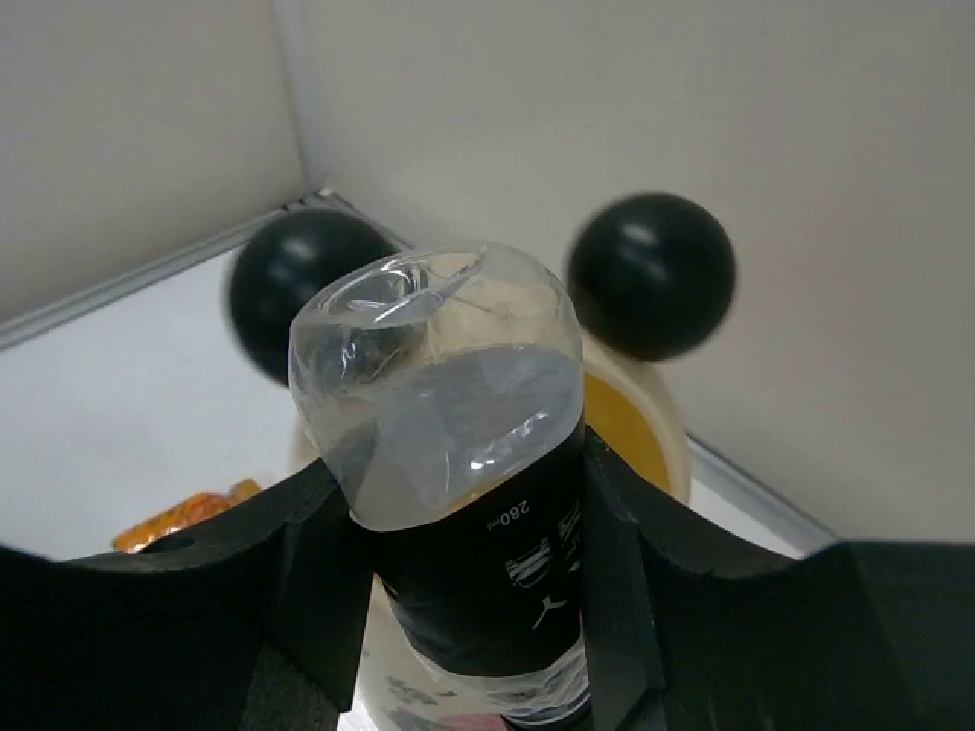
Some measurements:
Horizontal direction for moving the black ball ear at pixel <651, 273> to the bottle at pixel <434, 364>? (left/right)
left

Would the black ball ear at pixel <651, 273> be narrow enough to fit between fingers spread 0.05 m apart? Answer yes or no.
no

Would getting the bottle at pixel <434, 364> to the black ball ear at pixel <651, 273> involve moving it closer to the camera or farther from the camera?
farther

